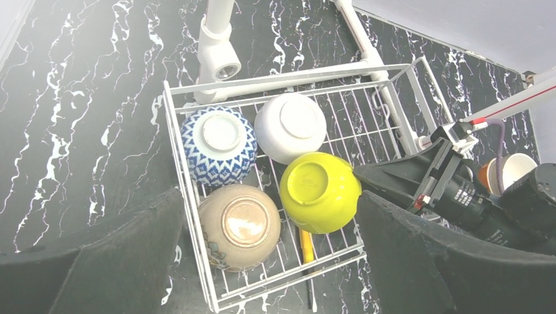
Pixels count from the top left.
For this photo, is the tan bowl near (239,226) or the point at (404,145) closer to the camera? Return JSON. {"answer": "tan bowl near (239,226)"}
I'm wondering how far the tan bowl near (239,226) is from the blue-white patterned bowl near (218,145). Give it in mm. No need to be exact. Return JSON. {"answer_mm": 102}
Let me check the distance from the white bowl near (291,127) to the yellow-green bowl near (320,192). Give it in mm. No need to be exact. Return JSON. {"answer_mm": 102}
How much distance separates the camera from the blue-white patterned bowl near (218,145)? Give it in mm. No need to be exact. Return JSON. {"answer_mm": 360}
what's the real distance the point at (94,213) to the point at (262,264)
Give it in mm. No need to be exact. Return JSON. {"answer_mm": 242}
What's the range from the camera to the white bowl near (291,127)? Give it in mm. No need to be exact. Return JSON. {"answer_mm": 405}
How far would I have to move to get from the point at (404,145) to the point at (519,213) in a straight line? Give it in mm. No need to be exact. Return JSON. {"answer_mm": 283}
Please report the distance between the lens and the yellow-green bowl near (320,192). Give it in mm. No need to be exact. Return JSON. {"answer_mm": 358}
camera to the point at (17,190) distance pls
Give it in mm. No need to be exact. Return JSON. {"answer_mm": 359}
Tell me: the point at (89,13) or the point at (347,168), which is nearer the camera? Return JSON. {"answer": "point at (347,168)"}
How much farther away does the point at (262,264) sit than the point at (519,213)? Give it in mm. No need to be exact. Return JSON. {"answer_mm": 123}
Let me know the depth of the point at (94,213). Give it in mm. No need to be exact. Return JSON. {"answer_mm": 379}
